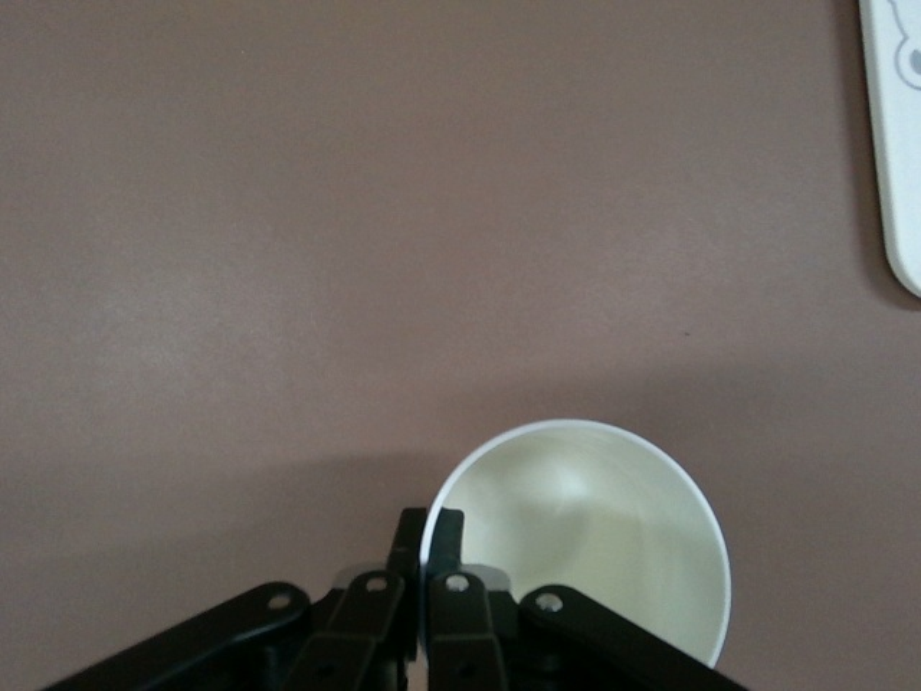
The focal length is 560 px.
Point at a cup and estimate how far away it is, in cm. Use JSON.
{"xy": [570, 503], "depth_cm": 20.0}
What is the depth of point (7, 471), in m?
0.250
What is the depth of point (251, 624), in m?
0.104
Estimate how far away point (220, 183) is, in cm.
26.4
